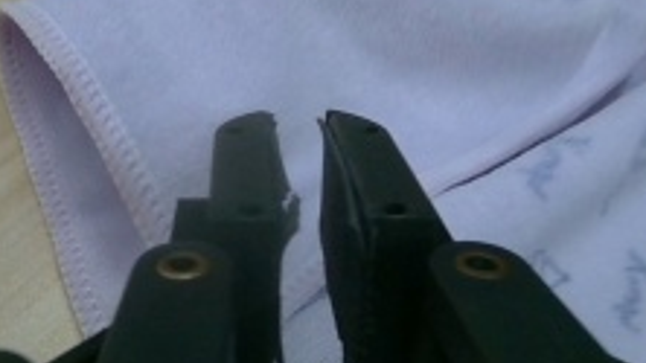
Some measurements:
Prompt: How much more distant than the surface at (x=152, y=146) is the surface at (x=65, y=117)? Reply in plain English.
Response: About 4.2 cm.

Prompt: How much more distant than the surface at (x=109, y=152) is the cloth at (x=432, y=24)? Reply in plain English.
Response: About 7.2 cm.

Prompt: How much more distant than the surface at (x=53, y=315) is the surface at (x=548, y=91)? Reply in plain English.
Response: About 6.3 cm.

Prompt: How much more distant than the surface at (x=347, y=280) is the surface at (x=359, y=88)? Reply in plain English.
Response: About 8.1 cm.

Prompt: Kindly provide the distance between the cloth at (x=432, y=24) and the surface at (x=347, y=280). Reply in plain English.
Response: Straight line: 11.3 cm.

